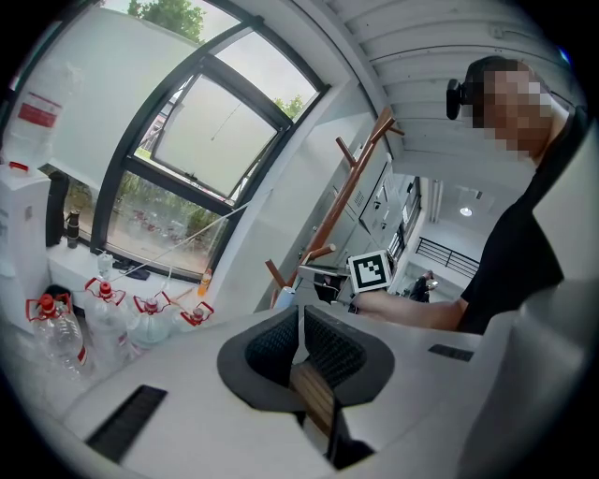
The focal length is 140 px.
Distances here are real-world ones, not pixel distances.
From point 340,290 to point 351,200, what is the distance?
0.509m

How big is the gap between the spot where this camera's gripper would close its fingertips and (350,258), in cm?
17.0

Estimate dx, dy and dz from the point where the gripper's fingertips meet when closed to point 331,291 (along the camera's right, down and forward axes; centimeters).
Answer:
(6.1, 6.9, 19.9)

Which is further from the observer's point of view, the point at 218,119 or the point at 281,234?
the point at 218,119

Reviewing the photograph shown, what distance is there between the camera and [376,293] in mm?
248

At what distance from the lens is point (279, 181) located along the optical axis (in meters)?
0.833

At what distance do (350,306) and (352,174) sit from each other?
346 mm

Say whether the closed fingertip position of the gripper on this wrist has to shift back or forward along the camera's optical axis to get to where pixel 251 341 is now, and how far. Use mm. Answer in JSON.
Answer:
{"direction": "back", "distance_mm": 49}

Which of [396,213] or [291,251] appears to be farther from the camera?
[396,213]

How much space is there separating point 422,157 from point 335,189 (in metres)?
1.917

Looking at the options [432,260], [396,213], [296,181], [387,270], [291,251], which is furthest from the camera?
[432,260]

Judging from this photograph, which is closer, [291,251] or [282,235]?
[291,251]

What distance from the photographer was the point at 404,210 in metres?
3.674

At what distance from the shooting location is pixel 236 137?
94.1 centimetres

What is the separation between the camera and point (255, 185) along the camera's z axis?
1031 mm

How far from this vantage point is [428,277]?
8.718ft

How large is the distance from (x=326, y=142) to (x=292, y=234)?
53.0 centimetres

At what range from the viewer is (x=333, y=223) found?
1.254 feet

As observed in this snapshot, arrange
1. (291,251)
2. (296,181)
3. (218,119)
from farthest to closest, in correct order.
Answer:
(218,119), (296,181), (291,251)

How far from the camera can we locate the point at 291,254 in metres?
0.547

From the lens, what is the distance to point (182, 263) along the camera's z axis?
1.018 m

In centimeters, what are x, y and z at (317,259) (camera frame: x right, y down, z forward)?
(7.6, 10.2, 66.0)

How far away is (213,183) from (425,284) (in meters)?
4.093

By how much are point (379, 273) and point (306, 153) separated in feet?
2.498

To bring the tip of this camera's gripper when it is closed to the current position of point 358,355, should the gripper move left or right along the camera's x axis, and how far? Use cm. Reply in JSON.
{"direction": "right", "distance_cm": 2.0}

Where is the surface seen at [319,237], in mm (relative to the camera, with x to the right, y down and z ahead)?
(48, -3, 380)

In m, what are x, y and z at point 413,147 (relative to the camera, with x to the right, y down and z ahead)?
(1.532, -1.254, 1.444)
